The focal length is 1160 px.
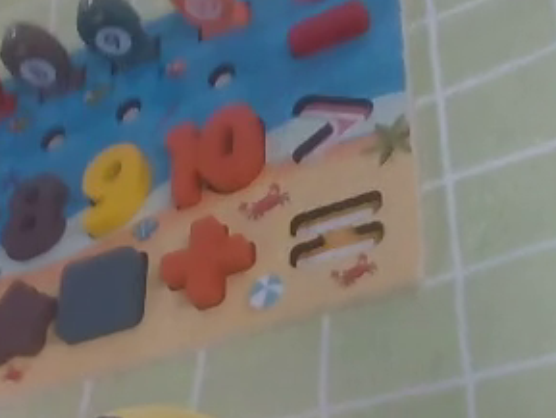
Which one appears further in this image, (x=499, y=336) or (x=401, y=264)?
(x=401, y=264)

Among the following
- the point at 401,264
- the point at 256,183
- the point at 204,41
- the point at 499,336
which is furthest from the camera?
the point at 204,41

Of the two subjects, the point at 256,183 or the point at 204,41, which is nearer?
the point at 256,183

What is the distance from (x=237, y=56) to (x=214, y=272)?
111 mm

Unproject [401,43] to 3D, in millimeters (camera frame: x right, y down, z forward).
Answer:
(46, -62, 438)

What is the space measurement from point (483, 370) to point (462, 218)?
0.193 feet

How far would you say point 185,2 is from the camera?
48.7cm

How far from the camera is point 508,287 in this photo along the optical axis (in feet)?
1.171

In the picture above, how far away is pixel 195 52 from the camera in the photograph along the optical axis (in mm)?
497

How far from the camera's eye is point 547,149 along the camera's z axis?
38.1 cm

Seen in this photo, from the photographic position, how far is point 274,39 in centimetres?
47.6

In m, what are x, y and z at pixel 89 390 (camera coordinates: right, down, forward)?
(-0.068, 0.065, 0.417)

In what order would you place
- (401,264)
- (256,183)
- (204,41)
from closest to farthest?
1. (401,264)
2. (256,183)
3. (204,41)

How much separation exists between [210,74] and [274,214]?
0.296 ft

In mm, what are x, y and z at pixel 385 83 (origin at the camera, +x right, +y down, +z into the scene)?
(40, -46, 429)

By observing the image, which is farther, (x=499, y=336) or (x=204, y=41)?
(x=204, y=41)

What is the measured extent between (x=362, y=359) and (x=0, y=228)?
19.1cm

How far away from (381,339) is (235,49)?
166 millimetres

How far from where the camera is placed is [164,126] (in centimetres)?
47.7

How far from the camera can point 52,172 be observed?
0.494m

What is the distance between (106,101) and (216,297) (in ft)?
0.453

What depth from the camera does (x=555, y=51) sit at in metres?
0.404

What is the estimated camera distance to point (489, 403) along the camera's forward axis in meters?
0.337
